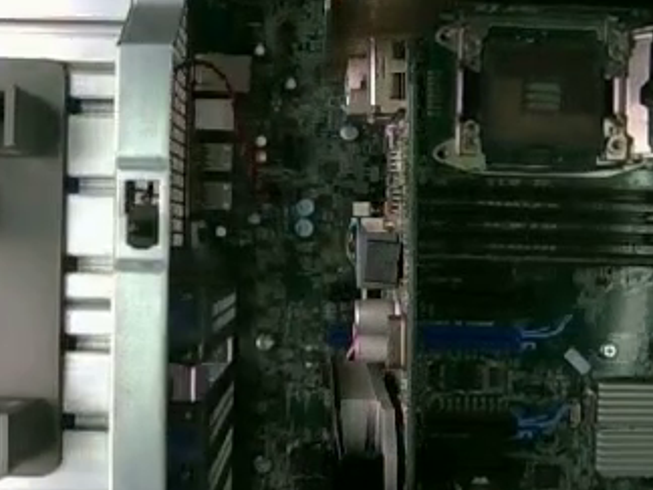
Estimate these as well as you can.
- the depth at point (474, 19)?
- The camera is 0.38 meters from point (474, 19).
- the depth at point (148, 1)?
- The camera is 0.25 meters from point (148, 1).
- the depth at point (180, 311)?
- The camera is 0.27 meters from point (180, 311).
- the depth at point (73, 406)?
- The camera is 0.40 meters from point (73, 406).
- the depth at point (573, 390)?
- The camera is 0.38 meters from point (573, 390).
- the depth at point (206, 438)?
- The camera is 0.28 meters from point (206, 438).
